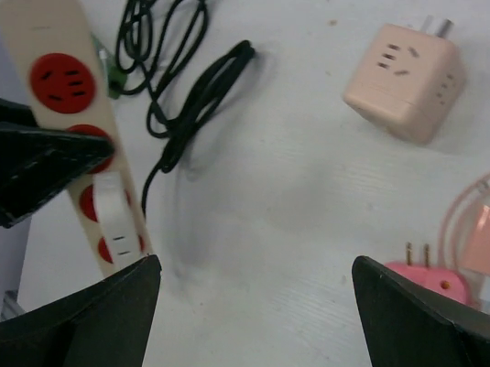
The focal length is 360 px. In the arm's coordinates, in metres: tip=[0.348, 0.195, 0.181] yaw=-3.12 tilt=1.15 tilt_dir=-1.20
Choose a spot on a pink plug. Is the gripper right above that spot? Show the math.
Pink plug: pixel (441, 280)
Going straight down, the gripper lands at: (388, 269)
Offset right in the picture ≈ 0.042 m
Offset up in the picture ≈ -0.008 m
Picture right, in the arm's axes = (cos(yaw), sin(yaw)) = (cos(-3.12), sin(-3.12)) = (-1.000, -0.022)
Picture up, in the arm's axes = (-sin(yaw), cos(yaw)) = (0.022, -1.000)
Move = offset right · picture right + offset up · picture up = 0.042 · (-1.000, -0.022) + (-0.008) · (0.022, -1.000) = (-0.042, 0.007) m
Target = tip + move = (0.348, 0.195) + (-0.042, 0.007) = (0.306, 0.202) m
Length of the move = √((-0.042)² + 0.007²) = 0.043 m
Lined up (within 0.02 m)? 0.043 ≥ 0.02, so no
